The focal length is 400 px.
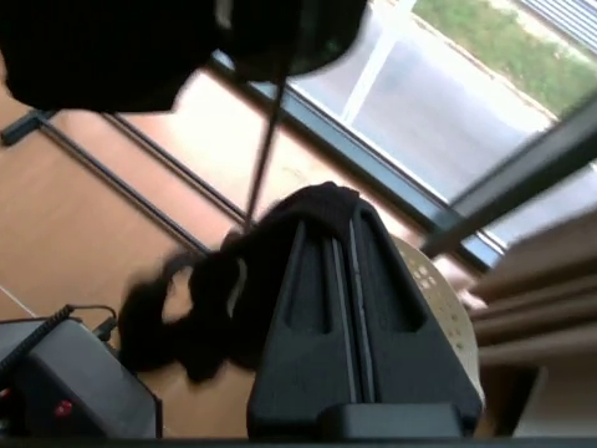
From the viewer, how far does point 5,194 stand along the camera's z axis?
1079mm

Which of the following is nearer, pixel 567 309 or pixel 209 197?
pixel 567 309

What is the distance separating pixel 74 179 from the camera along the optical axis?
1.127 metres

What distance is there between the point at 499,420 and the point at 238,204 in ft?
2.994

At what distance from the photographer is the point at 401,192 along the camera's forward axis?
48.77 inches

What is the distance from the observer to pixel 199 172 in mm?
1200

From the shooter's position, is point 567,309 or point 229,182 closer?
point 567,309

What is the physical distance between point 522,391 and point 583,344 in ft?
1.268

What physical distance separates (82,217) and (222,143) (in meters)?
0.445

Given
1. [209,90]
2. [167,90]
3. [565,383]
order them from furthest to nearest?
[209,90] > [565,383] > [167,90]

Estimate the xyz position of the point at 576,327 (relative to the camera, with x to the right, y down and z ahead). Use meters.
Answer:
(0.544, 0.203, 0.768)

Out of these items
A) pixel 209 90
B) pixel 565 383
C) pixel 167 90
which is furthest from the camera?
pixel 209 90

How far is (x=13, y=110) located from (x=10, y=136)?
0.335 feet

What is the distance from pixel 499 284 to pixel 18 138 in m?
1.346

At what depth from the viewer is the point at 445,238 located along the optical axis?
1086mm

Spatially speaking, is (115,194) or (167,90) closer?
(167,90)

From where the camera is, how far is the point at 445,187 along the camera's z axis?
1.237 metres

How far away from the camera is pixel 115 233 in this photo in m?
1.101

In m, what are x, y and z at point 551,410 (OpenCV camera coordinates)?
(0.592, 0.435, 0.920)

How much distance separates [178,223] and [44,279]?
35.7 centimetres

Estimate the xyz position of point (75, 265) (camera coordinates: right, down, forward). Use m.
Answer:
(-0.579, 0.108, 1.054)

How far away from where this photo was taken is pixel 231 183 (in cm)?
121.4

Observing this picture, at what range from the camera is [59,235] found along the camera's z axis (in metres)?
1.070
